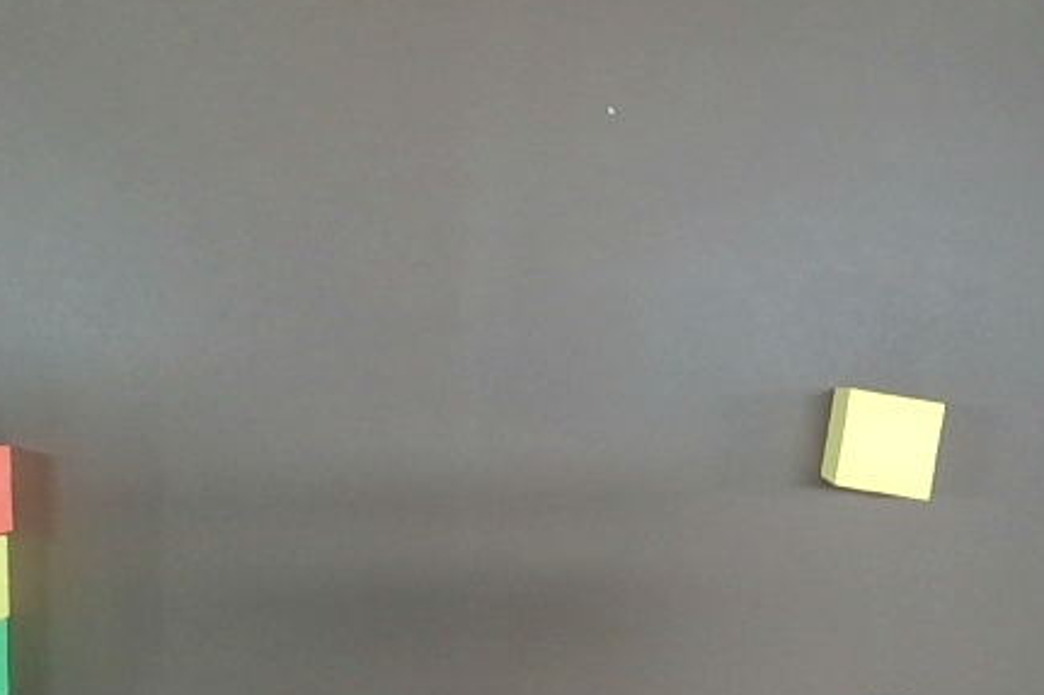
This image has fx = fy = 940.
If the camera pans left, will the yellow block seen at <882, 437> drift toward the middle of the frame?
no

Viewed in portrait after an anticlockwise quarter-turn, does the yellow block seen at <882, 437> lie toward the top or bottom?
top

